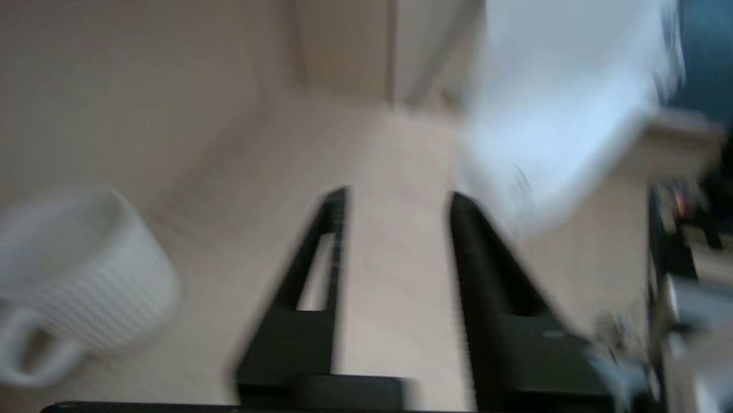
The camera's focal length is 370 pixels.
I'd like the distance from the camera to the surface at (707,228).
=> The distance from the camera to the surface at (707,228) is 53.8 cm.
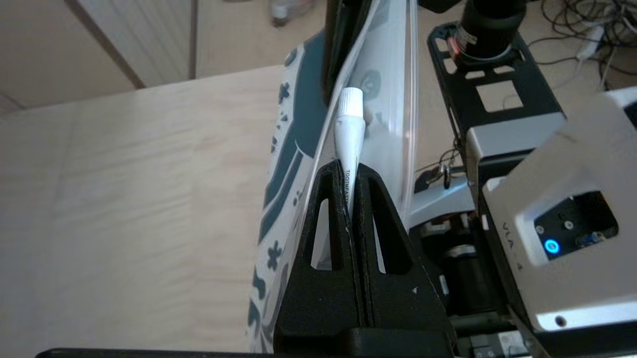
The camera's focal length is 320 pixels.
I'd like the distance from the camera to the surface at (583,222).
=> The distance from the camera to the surface at (583,222) is 43.0 cm.
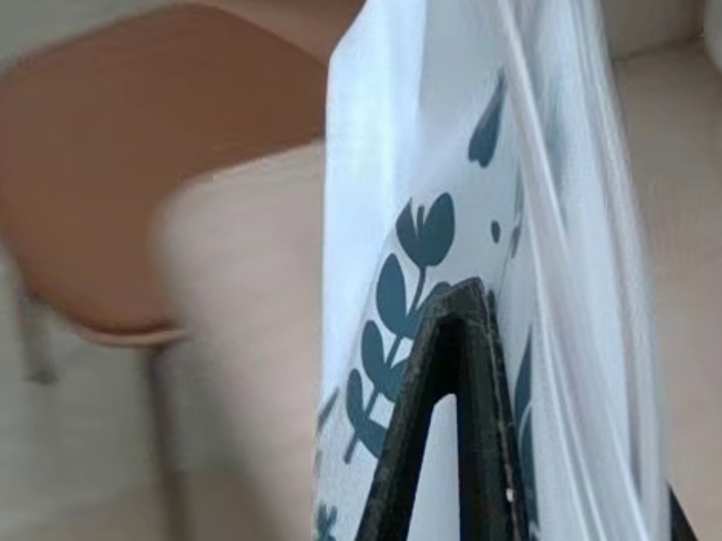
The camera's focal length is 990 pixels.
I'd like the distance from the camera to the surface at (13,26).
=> The distance from the camera to the surface at (13,26) is 190.3 cm.
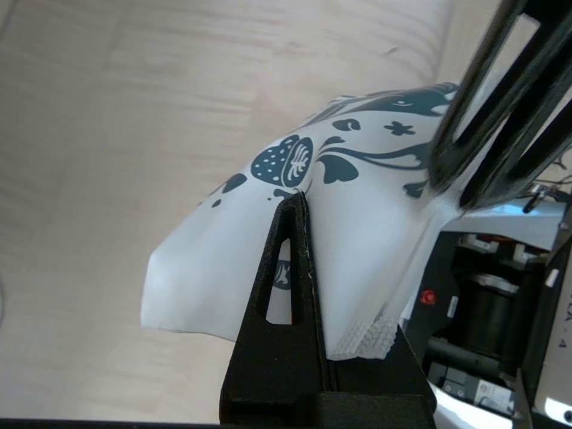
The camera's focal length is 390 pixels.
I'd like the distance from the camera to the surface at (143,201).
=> The distance from the camera to the surface at (143,201) is 28.8 cm.
